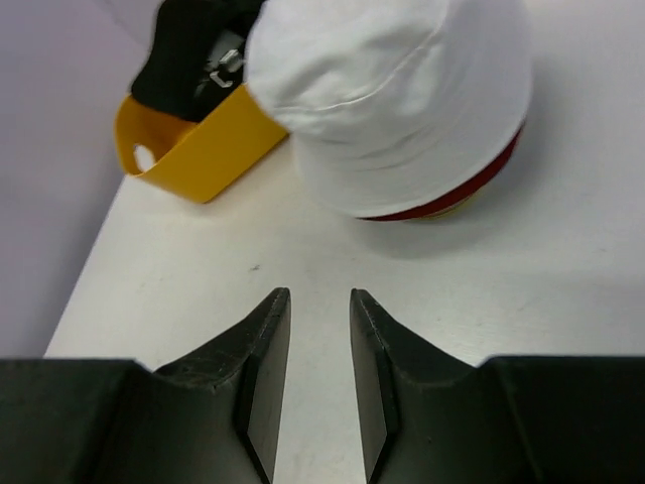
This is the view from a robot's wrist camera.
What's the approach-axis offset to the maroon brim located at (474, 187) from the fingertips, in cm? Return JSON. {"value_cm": 16.1}
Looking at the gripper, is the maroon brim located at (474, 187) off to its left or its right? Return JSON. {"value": "right"}
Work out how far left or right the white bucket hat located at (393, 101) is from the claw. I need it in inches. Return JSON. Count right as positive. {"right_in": 1.9}
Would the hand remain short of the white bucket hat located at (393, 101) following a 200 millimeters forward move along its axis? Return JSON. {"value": false}
